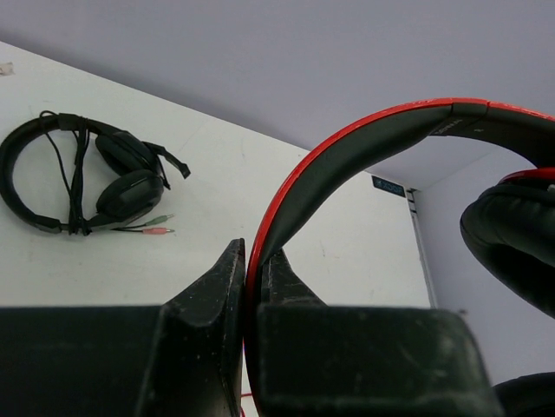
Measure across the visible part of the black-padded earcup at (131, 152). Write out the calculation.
Physical size ≈ 6.9 cm
Edge pixels: (101, 154), (150, 151)
Size in pixels = sqrt((150 - 101)^2 + (154 - 151)^2) = 49 px
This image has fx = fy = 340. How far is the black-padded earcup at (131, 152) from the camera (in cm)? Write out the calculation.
Distance = focal length * physical size / size in pixels = 340 * 6.9 / 49 = 47.9 cm
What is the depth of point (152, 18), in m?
0.48
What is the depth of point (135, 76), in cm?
57.3
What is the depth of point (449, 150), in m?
0.75
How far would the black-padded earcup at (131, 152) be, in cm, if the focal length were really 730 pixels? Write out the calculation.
Distance = focal length * physical size / size in pixels = 730 * 6.9 / 49 = 102.8 cm
